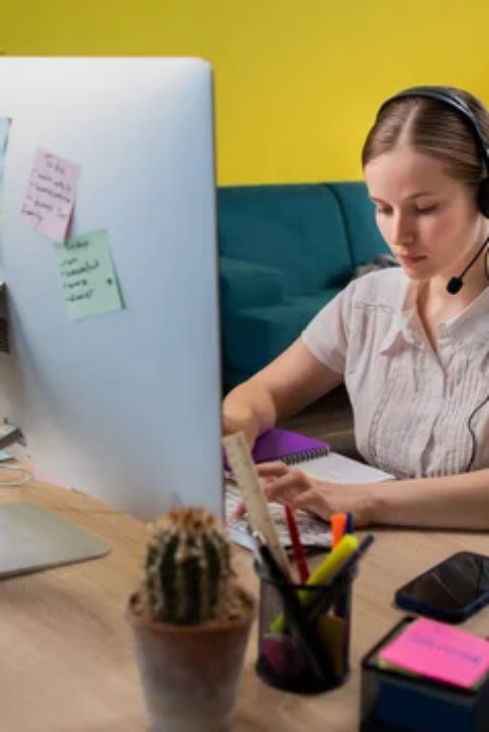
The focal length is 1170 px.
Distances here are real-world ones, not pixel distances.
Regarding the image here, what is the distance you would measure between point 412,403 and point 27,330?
0.66 metres

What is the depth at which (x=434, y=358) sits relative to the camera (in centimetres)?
164

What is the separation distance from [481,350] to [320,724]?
778mm

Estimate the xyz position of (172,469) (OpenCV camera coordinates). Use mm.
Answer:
(-63, 91, 1053)

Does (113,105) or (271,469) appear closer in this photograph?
(113,105)

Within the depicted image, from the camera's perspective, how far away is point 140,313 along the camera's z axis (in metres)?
1.03

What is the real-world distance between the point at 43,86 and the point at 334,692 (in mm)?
593

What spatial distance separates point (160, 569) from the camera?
0.85 meters

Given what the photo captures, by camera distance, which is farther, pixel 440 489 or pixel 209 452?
pixel 440 489

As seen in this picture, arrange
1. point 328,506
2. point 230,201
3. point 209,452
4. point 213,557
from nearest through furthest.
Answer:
point 213,557
point 209,452
point 328,506
point 230,201

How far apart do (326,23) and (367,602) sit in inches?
171

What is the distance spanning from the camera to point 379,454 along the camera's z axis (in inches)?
65.4

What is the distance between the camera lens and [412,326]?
166 centimetres

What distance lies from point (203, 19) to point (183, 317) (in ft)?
13.0

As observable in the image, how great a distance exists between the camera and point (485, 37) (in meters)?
5.74

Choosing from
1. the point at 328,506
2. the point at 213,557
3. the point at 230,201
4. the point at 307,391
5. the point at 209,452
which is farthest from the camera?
the point at 230,201

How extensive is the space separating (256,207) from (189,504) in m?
3.66

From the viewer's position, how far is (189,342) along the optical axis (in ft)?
3.25

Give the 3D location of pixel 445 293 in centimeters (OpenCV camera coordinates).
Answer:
(28, -10, 166)

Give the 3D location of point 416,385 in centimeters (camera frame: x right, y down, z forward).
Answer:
(24, 3, 164)

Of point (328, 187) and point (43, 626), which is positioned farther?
point (328, 187)

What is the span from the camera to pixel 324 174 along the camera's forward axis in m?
5.30

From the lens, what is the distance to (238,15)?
4.82 meters
